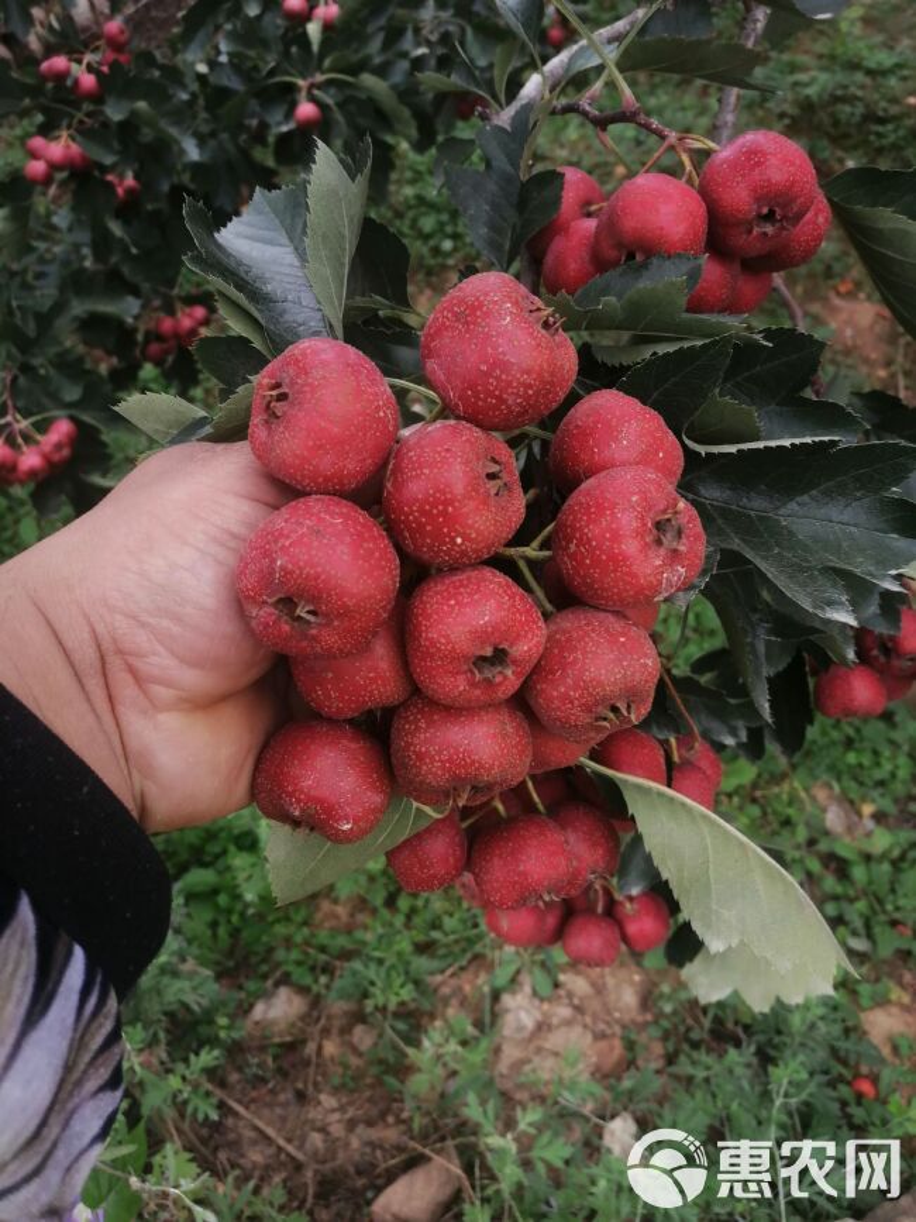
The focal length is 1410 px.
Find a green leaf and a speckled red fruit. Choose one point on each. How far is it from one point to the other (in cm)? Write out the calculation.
Green leaf: pixel (734, 904), depth ≈ 31.1 cm
Speckled red fruit: pixel (317, 578), depth ≈ 25.9 cm
Difference across the image ≈ 11.2 cm
Depth difference = 31.1 − 25.9 = 5.2 cm
Total distance = √(difference across the image² + depth difference²) = √(11.2² + 5.2²) = 12.3 cm
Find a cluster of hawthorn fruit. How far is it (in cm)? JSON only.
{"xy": [705, 219], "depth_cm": 32.3}
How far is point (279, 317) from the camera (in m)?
0.320
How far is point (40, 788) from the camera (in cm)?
29.3
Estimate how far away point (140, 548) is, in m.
0.310
